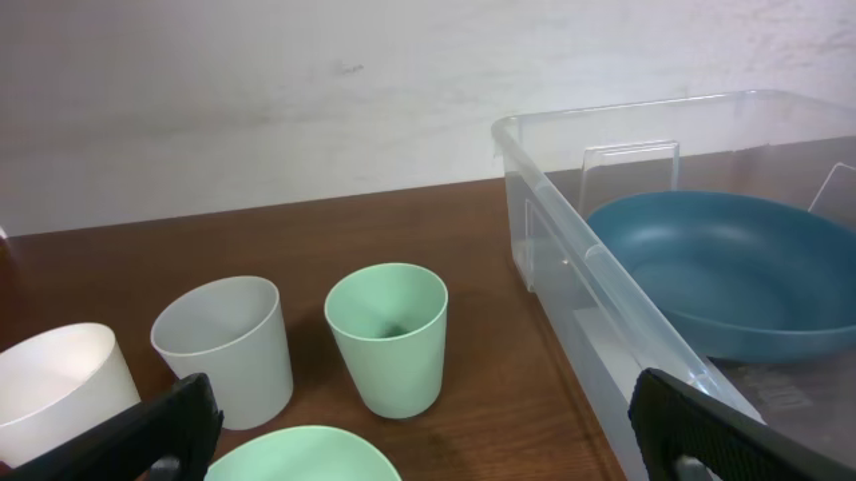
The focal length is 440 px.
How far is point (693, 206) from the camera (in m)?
0.410
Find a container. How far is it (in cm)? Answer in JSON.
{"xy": [759, 142], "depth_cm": 41.4}
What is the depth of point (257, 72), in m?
0.542
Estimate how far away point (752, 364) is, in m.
0.299
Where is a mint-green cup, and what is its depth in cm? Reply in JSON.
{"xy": [388, 301], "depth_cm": 31.5}
